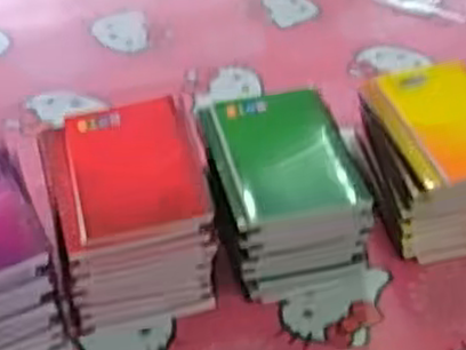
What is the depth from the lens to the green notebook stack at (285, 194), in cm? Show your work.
Opposite edges: (258, 96), (317, 289)
Actual size across the line of sight ≈ 15.0 cm
Apparent size = √((317 − 258)² + (289 − 96)²) = 202 px
Focal length ≈ 840 px
Depth = focal length × actual size / apparent size = 840 × 15.0 / 202 = 62.4 cm
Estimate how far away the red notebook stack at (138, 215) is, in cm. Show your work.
Opposite edges: (111, 107), (152, 320)
Actual size across the line of sight ≈ 15.4 cm
Apparent size = √((152 − 111)² + (320 − 107)²) = 217 px
Depth = focal length × actual size / apparent size = 840 × 15.4 / 217 = 59.6 cm
